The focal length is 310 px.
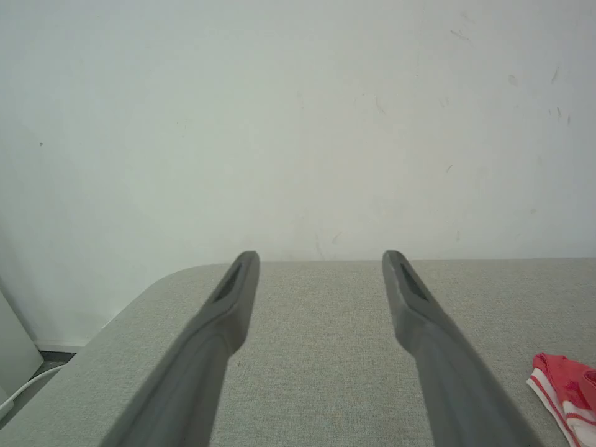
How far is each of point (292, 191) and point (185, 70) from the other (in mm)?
240

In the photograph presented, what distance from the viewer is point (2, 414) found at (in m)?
0.711

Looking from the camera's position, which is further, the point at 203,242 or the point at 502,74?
the point at 203,242

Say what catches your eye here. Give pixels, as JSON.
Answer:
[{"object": "white cable", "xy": [8, 402]}]

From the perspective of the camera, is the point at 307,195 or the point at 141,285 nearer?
the point at 307,195

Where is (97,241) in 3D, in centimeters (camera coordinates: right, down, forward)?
(-38.6, 3.5, 62.5)

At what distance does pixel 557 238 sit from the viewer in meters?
0.478

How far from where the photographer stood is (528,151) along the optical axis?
1.402ft

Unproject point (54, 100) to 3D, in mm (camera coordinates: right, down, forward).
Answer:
(-392, -198, 514)

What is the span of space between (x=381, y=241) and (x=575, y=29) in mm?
414

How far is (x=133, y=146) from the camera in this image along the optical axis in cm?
52.7

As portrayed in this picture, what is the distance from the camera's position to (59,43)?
47.3cm

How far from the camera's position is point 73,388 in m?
0.309

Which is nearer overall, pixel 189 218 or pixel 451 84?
pixel 451 84

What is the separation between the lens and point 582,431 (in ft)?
0.577

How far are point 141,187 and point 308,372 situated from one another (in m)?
0.447

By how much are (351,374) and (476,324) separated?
13.5 centimetres

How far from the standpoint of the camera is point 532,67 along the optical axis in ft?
1.244
